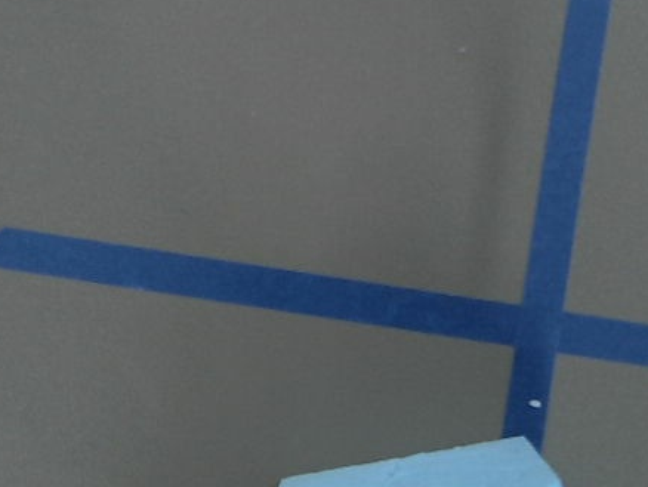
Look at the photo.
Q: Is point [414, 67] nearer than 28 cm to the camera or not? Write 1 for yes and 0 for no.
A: 1
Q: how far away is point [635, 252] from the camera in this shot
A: Approximately 15.9 cm.
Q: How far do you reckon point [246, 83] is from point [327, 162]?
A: 2.7 cm
